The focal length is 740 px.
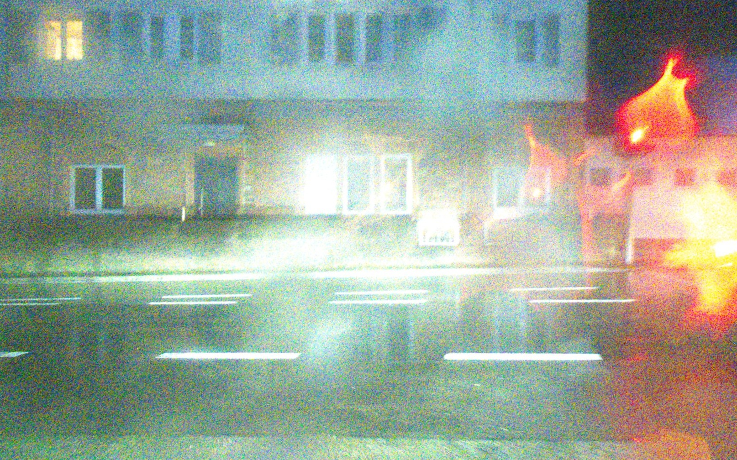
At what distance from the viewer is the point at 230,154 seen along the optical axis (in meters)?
19.8

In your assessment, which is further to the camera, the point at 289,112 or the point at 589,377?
the point at 289,112

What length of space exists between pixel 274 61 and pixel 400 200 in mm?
4794

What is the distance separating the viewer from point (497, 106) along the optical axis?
768 inches

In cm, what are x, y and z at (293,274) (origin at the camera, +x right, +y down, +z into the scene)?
(-162, 92, 1589)

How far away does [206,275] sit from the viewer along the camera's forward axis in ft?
52.4

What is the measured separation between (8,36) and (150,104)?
3972 millimetres

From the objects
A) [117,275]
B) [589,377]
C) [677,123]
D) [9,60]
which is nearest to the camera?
[589,377]

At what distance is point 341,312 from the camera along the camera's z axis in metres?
19.6

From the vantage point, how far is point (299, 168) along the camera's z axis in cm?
1943

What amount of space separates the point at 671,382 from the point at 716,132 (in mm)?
22487

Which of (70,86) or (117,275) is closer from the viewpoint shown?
(117,275)

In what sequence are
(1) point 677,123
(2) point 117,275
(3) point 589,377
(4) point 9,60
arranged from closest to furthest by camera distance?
(3) point 589,377 < (2) point 117,275 < (4) point 9,60 < (1) point 677,123

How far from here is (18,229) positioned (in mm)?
16926

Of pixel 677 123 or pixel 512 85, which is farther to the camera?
pixel 677 123

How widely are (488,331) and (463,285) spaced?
343 centimetres

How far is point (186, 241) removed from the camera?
55.3 feet

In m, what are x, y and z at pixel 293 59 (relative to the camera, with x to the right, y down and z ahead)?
(-1.94, -4.23, 19.17)

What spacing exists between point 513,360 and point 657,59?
26.1 m

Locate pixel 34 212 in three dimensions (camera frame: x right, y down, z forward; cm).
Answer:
(-895, -45, 1980)

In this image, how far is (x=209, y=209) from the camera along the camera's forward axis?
65.4ft

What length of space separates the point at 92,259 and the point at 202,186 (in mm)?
3928

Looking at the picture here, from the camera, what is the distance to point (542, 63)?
63.4ft
